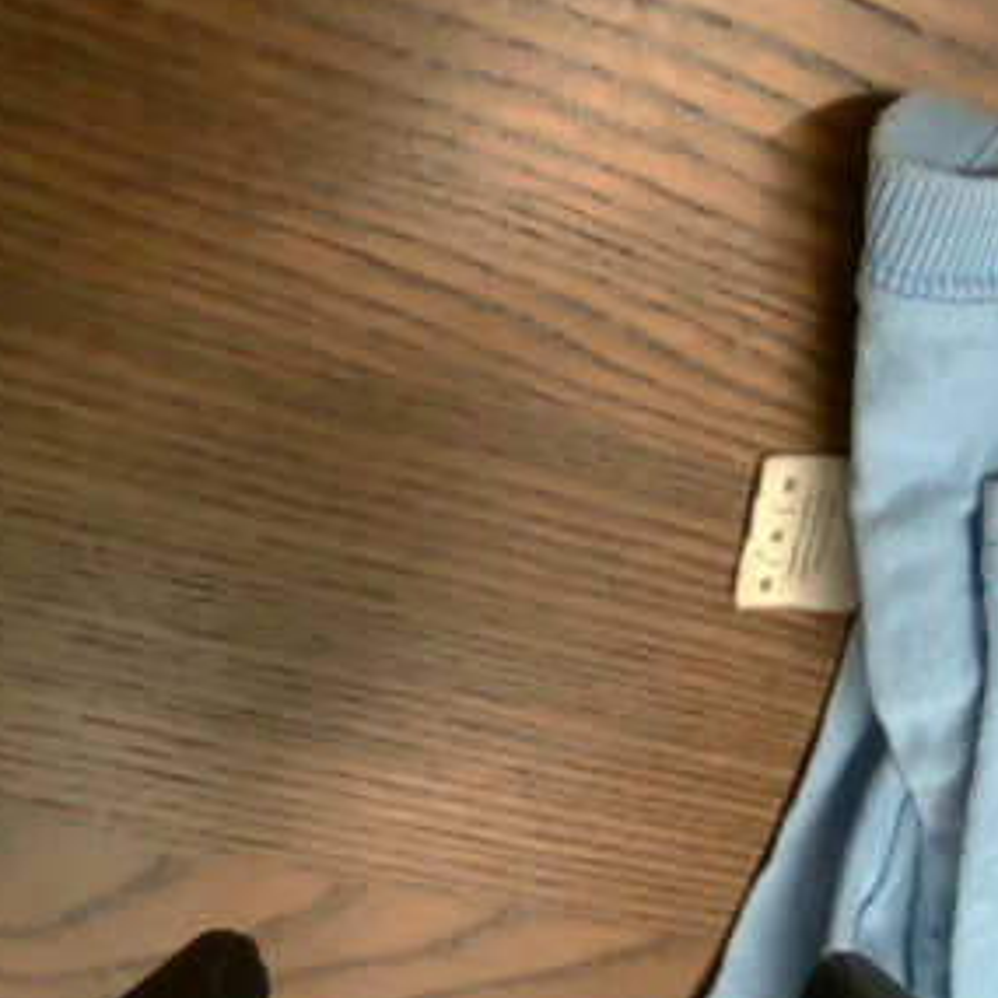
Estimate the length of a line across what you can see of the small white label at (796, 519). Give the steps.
Real size ≈ 2.6 cm
Opposite edges: (796, 456), (796, 607)
Size in pixels = 607 − 456 = 151 px
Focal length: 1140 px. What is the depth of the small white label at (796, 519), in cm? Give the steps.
Depth = focal length × real size / size in pixels = 1140 × 2.6 / 151 = 19.6 cm
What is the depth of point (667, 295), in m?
0.168
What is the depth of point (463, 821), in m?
0.201
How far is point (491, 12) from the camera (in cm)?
14.9
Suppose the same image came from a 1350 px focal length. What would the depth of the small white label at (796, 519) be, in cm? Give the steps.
Depth = focal length × real size / size in pixels = 1350 × 2.6 / 151 = 23.2 cm
